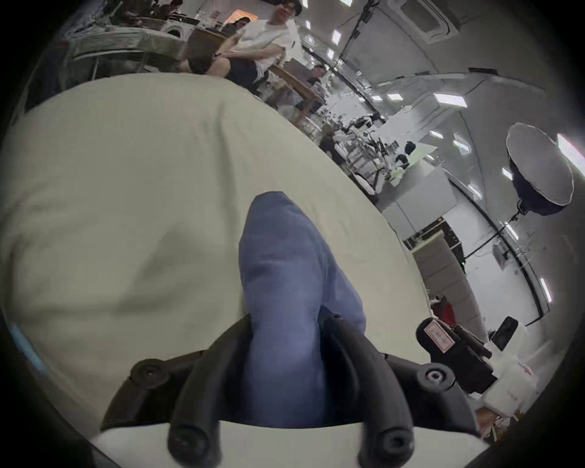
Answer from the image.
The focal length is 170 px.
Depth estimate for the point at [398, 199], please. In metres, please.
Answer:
2.95 meters
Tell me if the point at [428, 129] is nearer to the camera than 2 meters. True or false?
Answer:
False
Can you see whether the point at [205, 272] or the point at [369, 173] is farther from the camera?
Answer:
The point at [369, 173]
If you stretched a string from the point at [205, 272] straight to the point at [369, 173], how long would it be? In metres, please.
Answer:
4.01 meters
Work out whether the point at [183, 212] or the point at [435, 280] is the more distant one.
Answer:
The point at [435, 280]
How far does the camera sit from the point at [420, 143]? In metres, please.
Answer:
3.08 meters
